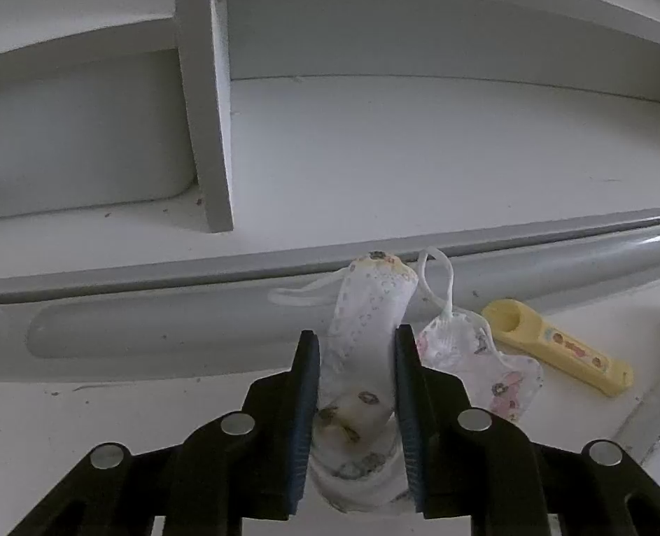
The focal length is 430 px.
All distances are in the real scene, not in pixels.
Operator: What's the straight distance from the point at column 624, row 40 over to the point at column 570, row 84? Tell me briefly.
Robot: roughly 8 centimetres
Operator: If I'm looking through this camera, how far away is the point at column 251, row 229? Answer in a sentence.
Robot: It's about 21 centimetres away.
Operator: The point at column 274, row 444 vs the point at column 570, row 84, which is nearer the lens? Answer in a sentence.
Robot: The point at column 274, row 444 is closer.
